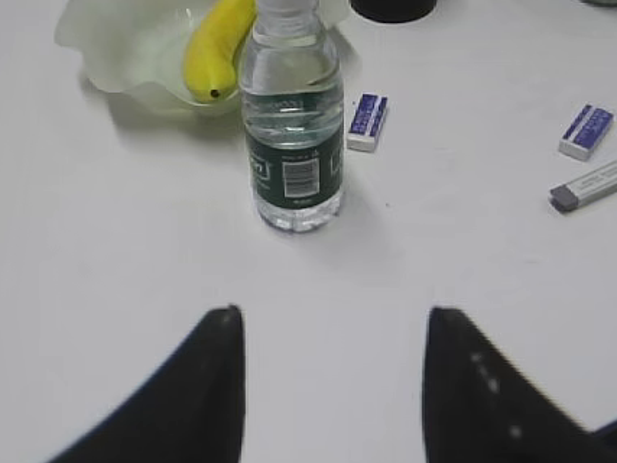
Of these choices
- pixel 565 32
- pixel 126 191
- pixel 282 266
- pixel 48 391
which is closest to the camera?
pixel 48 391

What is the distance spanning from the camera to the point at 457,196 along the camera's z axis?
0.461 metres

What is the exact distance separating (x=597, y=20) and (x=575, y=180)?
193 millimetres

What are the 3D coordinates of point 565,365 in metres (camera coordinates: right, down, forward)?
(0.136, 0.070, 0.385)

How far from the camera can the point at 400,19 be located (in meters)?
0.585

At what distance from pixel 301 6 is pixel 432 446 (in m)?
0.261

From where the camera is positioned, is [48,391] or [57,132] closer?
[48,391]

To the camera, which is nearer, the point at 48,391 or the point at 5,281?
the point at 48,391

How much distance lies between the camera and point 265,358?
1.297 feet

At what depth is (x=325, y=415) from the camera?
14.71 inches

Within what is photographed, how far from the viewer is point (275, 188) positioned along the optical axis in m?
0.411

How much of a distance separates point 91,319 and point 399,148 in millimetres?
228

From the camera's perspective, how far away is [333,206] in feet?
1.430

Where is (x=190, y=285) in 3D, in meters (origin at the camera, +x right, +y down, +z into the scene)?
(-0.070, 0.032, 0.427)

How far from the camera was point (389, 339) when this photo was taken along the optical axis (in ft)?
1.310

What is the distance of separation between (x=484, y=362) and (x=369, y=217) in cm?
35.6

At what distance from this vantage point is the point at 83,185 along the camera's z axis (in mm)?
482

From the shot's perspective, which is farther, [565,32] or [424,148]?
[565,32]

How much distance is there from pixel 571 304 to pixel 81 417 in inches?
10.71

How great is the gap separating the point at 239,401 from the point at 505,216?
1.188ft

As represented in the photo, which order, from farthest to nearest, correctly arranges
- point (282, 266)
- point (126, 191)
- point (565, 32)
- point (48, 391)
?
point (565, 32) > point (126, 191) > point (282, 266) > point (48, 391)

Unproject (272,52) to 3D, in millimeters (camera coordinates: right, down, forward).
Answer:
(-18, -89, 347)

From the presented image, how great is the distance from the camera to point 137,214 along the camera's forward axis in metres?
0.464
